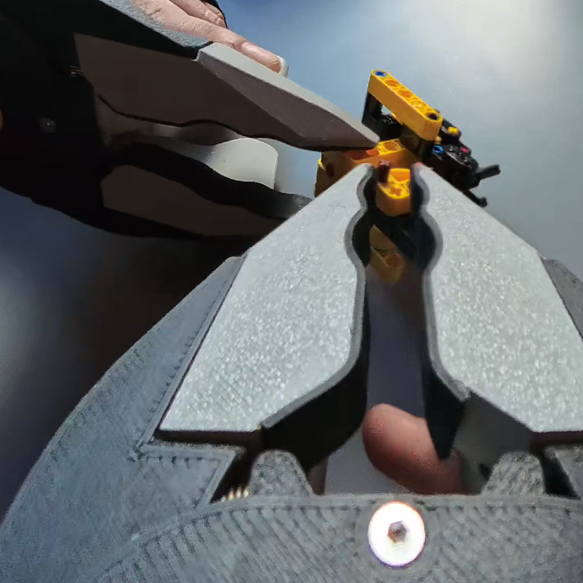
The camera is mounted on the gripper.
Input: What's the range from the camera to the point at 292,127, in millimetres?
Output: 153
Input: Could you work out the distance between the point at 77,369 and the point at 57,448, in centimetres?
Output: 16.8
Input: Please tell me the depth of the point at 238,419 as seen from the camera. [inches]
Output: 2.8
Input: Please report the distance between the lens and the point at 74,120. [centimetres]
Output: 17.9
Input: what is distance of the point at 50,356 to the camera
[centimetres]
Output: 24.1
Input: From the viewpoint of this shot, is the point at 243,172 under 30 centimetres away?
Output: Yes.
